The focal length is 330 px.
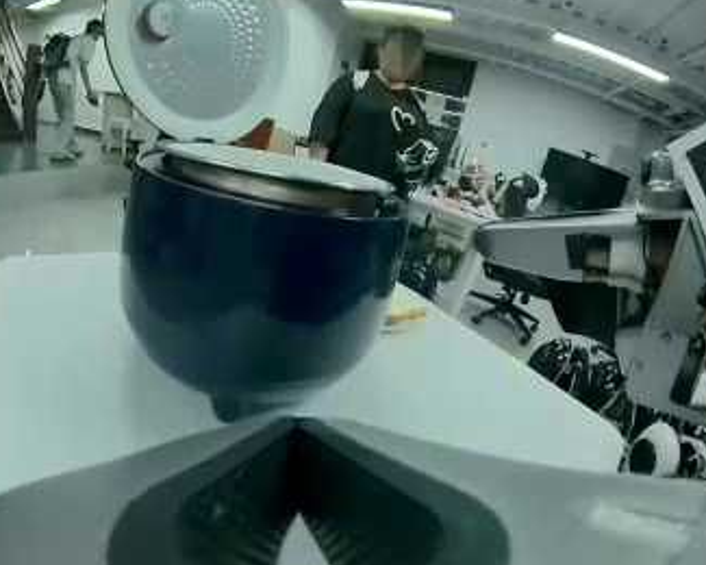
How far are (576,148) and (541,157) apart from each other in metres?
0.526

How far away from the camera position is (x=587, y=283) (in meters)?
0.177

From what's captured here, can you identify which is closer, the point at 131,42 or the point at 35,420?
the point at 35,420

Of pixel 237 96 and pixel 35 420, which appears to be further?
pixel 237 96

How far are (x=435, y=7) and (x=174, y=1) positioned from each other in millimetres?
3426

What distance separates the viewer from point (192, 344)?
0.217 metres

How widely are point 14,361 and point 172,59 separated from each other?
367 mm

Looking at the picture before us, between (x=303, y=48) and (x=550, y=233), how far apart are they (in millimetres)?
4006

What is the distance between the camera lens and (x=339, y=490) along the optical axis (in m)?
0.087

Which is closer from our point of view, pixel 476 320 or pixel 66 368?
pixel 66 368

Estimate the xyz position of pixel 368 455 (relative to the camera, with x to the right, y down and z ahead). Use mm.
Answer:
(5, 46, 84)

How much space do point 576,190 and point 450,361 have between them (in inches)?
193.12

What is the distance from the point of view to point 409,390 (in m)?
0.400

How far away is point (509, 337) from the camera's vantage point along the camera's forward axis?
2363 millimetres

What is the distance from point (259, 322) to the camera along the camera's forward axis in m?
0.215

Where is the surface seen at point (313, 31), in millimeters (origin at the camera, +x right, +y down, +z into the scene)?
(-350, -2910, 3181)

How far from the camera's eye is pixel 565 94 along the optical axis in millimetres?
3863

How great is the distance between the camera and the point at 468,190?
2879mm

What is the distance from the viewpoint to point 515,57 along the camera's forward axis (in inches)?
143.51

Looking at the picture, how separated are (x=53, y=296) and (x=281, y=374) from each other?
0.348 m

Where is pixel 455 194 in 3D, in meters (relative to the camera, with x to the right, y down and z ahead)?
(0.777, -0.647, 2.411)

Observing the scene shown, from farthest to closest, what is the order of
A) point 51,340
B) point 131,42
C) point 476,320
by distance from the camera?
point 476,320 → point 51,340 → point 131,42

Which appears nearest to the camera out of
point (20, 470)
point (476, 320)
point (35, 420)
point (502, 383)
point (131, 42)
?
point (20, 470)
